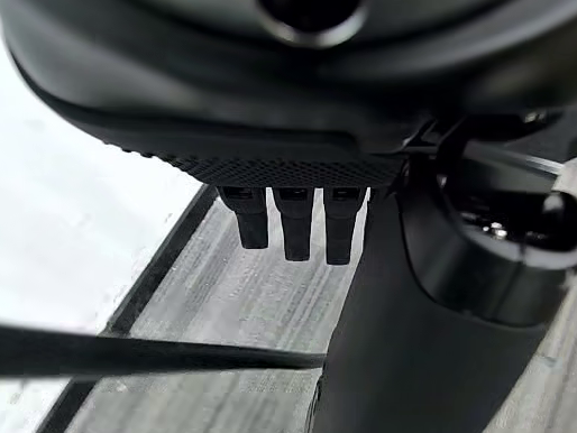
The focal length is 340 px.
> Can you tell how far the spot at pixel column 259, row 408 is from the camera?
Close to 53.3 cm.
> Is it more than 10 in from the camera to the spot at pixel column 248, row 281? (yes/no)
yes
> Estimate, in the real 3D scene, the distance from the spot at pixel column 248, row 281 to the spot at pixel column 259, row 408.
Around 20.9 cm.
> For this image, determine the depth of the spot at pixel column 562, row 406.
The depth is 47.8 cm.
